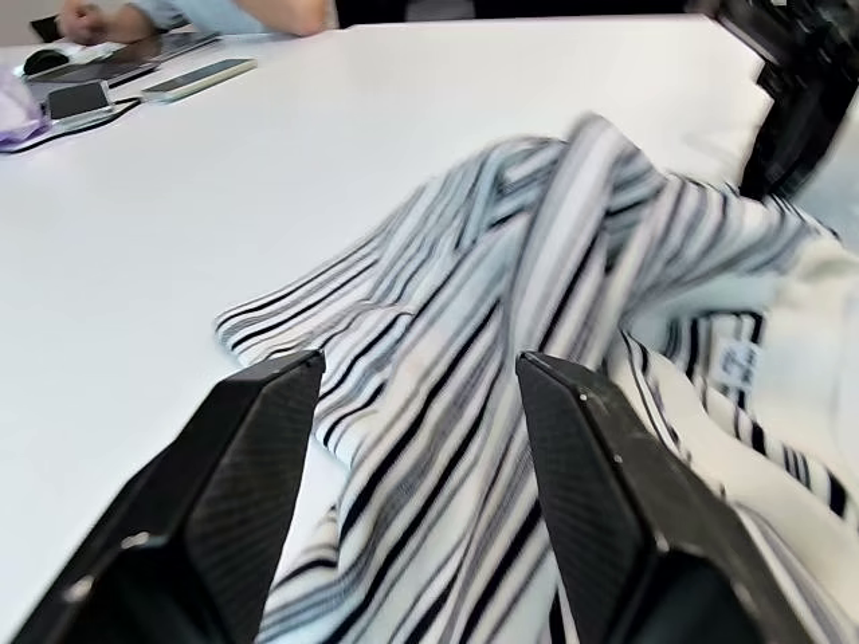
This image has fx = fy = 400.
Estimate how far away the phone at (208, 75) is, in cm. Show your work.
Physical size ≈ 16.8 cm
Opposite edges: (145, 100), (253, 59)
Size in pixels = sqrt((253 - 145)^2 + (100 - 59)^2) = 116 px
Distance from the camera = focal length * physical size / size in pixels = 400 * 16.8 / 116 = 57.9 cm
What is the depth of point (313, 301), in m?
0.214
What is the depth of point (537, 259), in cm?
15.9
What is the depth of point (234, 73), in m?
0.578
